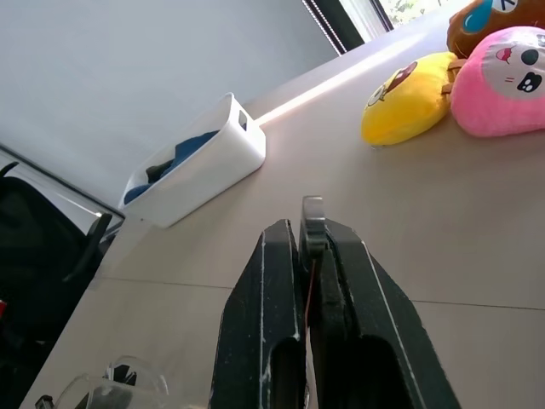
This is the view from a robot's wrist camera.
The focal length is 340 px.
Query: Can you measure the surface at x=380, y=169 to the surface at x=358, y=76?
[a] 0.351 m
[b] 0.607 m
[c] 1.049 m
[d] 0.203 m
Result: d
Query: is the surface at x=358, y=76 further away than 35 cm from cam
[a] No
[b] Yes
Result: b
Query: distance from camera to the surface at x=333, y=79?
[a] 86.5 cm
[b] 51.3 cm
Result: b
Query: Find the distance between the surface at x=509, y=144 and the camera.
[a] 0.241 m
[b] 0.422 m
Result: a
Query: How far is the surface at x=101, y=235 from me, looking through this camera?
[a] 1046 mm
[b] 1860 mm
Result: a
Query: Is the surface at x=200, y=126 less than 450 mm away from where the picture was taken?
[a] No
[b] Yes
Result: a
